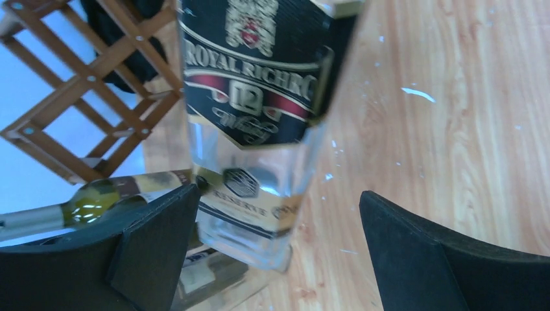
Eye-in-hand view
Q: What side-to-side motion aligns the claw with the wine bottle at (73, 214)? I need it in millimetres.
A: left by 234
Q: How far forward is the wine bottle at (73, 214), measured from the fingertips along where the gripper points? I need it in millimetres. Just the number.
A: 67
